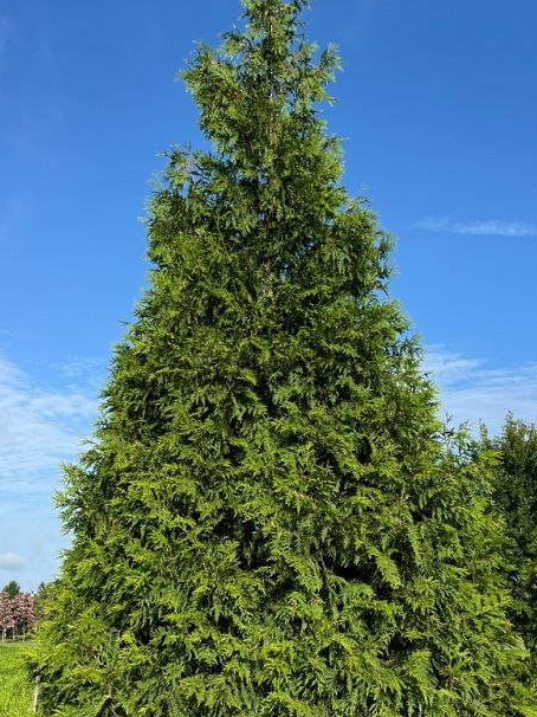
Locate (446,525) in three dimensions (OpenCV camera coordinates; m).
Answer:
(1.19, 1.12, 5.04)

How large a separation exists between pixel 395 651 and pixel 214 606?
127 cm

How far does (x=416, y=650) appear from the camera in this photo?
479 centimetres

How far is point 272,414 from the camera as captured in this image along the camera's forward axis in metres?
5.28

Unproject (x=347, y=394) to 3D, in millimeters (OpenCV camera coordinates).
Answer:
(547, 254, 5345)

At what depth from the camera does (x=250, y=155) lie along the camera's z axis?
231 inches

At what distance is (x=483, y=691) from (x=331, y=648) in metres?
1.17

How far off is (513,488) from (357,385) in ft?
41.1

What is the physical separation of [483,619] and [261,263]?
2965 mm

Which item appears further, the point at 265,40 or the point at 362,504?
the point at 265,40

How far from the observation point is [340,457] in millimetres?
5008

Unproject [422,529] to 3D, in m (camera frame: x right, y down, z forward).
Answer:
(1.02, 1.12, 4.96)

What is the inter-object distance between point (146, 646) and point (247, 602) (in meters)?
0.72

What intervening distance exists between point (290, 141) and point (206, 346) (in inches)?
66.2

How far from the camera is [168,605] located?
4.75 meters

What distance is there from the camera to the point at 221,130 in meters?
5.93

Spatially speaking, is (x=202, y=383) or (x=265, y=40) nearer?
(x=202, y=383)

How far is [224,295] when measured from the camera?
5465 mm

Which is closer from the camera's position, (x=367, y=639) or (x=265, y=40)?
(x=367, y=639)

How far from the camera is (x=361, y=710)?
15.1ft

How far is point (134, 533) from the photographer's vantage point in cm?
511
